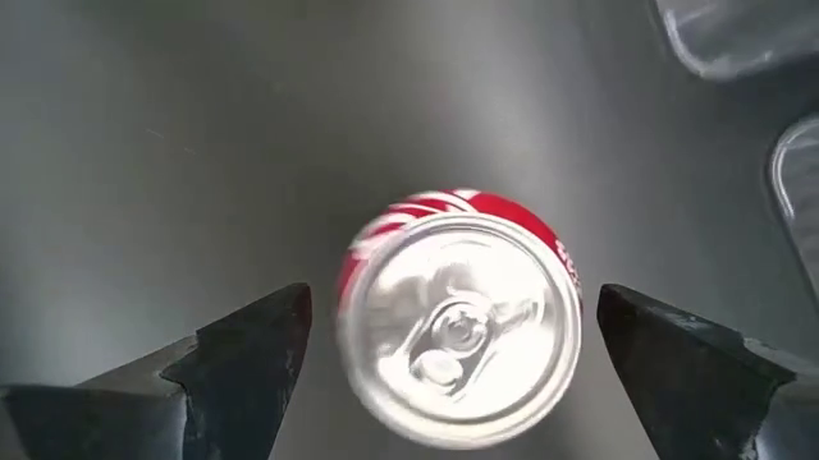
**Question:** how should u move the fingers to reach the can at (458, 317) (side, height, depth)
[millimeters]
**Answer:** 0 millimetres right; 0 millimetres down; 6 millimetres back

